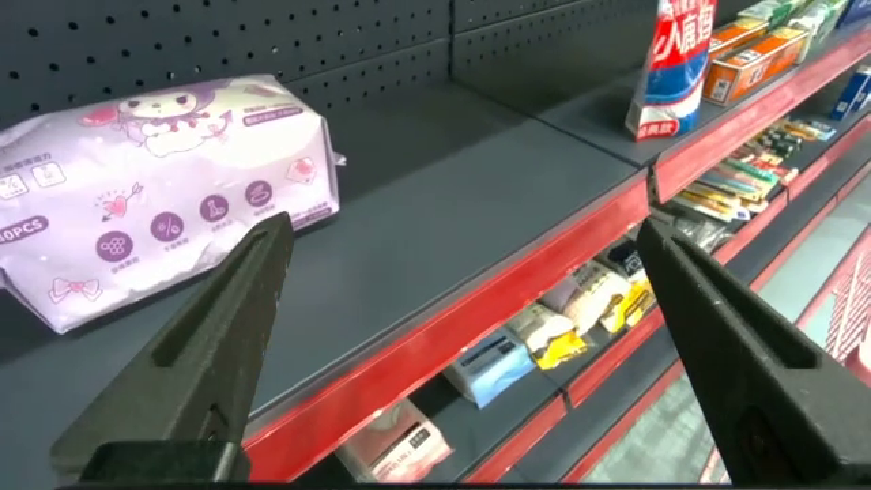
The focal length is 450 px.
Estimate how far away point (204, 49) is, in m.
0.418
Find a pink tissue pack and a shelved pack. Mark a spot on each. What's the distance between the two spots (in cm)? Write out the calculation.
Pink tissue pack: at (143, 177), depth ≈ 27.6 cm
Shelved pack: at (667, 100), depth ≈ 44.4 cm
Gap across the image ≈ 42.9 cm
Depth gap = 44.4 − 27.6 = 16.8 cm
Straight-line distance = √(gap across the image² + depth gap²) = √(42.9² + 16.8²) = 46.1 cm
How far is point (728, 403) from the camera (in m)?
0.088
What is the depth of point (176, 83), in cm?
41.5
